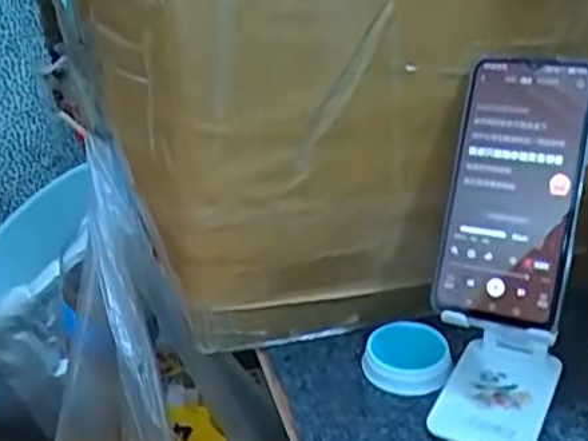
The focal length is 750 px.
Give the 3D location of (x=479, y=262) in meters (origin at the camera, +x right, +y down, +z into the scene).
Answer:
(0.111, 0.025, 0.455)

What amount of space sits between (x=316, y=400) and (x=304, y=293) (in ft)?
0.253

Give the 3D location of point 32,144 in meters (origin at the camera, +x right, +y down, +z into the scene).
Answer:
(-0.486, -0.141, 1.392)

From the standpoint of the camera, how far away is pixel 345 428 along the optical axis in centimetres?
48.2

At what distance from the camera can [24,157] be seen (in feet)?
4.657

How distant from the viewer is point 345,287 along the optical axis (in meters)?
0.545

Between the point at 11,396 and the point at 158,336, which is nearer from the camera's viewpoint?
the point at 158,336

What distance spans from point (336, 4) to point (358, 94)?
56mm

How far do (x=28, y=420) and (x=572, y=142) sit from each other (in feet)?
3.355

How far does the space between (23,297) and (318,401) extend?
703 mm

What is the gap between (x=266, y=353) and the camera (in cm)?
56.0

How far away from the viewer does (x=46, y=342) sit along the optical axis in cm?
109.6

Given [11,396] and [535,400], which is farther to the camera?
[11,396]

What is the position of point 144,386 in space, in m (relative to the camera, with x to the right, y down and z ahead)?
(-0.128, 0.143, 0.645)

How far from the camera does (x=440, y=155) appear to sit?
20.08 inches

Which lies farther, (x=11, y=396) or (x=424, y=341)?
(x=11, y=396)

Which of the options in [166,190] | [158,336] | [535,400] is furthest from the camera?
[158,336]

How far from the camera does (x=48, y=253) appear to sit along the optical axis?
1302 mm

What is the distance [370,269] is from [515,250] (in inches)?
4.70

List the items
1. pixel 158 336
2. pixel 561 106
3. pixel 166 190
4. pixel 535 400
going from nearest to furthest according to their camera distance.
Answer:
pixel 561 106
pixel 535 400
pixel 166 190
pixel 158 336

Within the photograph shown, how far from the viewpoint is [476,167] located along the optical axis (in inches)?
18.05

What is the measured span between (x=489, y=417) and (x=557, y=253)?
11.5 centimetres

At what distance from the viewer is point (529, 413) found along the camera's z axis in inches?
18.85
